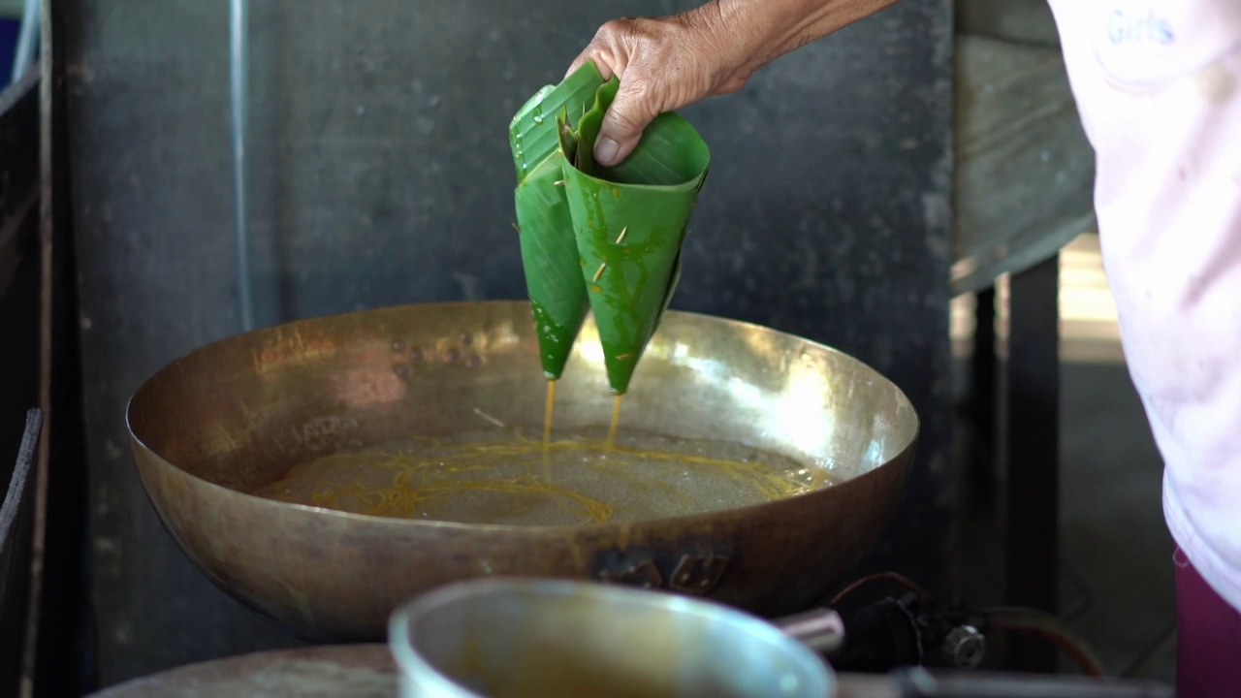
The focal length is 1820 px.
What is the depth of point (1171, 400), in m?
1.070
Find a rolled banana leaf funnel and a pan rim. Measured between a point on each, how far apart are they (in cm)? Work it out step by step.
Rolled banana leaf funnel: pixel (629, 225), depth: about 111.5 cm
Pan rim: pixel (509, 529), depth: about 93.8 cm
Gap in the image plane: about 18.0 cm
Depth gap = 111.5 - 93.8 = 17.7 cm
Straight-line distance = sqrt(gap in the image plane^2 + depth gap^2) = sqrt(18.0^2 + 17.7^2) = 25.2 cm
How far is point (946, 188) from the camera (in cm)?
154.5
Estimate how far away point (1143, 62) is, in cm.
102.4
